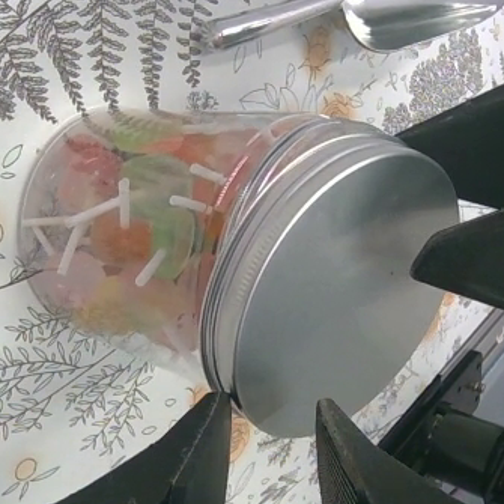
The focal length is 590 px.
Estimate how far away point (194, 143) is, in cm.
15.6
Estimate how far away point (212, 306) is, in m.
0.137
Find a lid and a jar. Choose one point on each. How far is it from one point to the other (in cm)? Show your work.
Lid: at (318, 312), depth ≈ 14.8 cm
Jar: at (236, 248), depth ≈ 13.3 cm
Difference across the image ≈ 2.4 cm
Depth difference = 14.8 − 13.3 = 1.5 cm
Straight-line distance = √(difference across the image² + depth difference²) = √(2.4² + 1.5²) = 2.8 cm
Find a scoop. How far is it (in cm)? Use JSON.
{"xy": [397, 8], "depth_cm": 26.7}
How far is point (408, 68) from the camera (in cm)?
34.7
